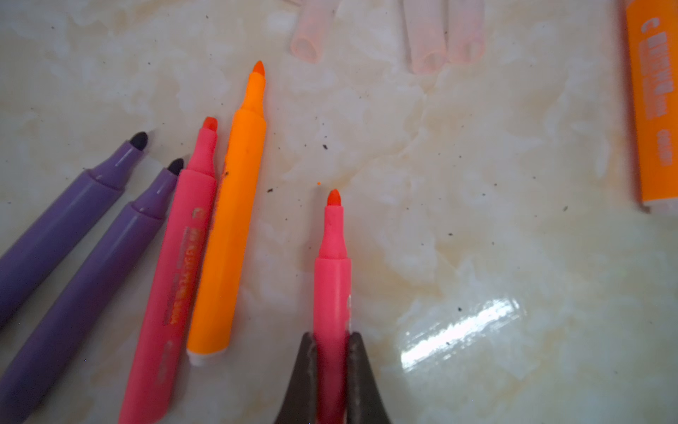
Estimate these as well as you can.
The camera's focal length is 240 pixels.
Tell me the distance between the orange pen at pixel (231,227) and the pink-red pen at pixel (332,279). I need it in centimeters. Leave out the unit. 4.5
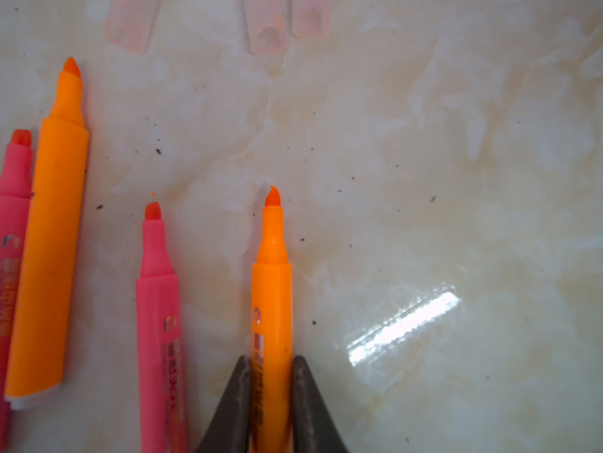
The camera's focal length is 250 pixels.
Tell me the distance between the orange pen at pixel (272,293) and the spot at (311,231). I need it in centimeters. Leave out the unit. 3.0
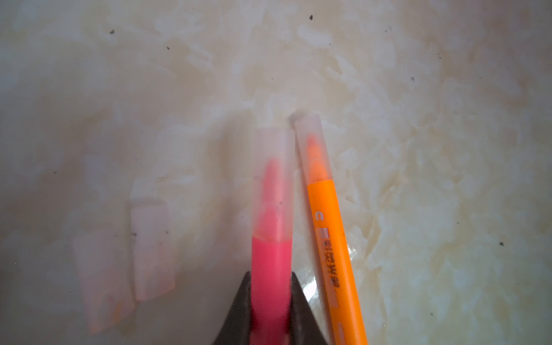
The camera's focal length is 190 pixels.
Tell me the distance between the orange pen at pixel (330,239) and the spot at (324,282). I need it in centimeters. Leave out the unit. 2.6
